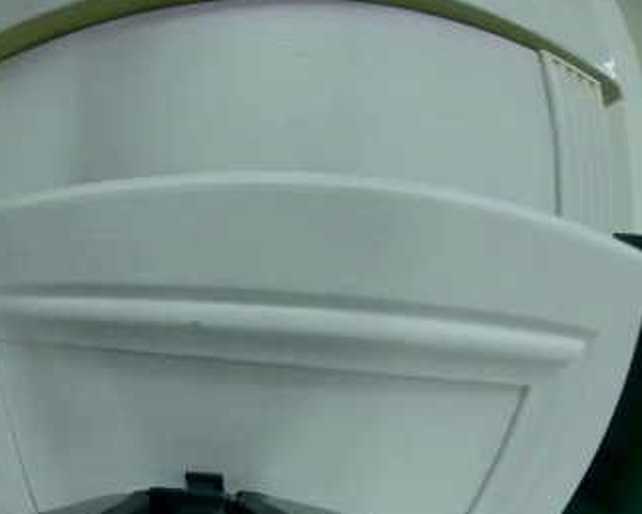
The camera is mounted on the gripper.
What's the depth of the spot at (x=389, y=118) in this frame? 83.1 cm
Please tell me the depth of the spot at (x=238, y=80) as seen from the camera. 71.5 cm
how far away is the spot at (x=439, y=128) from the spot at (x=389, y=118) 14.3 cm
What's the camera depth reading for the spot at (x=379, y=108)? 82.5 cm
how far away is the spot at (x=341, y=86) from the camera in this shot 80.2 cm
For this image, is the camera closer to the spot at (x=439, y=128) or not, when compared with the spot at (x=252, y=82)? True or false? False
So how far away from us is the spot at (x=375, y=96) in this picture? 82.2 cm
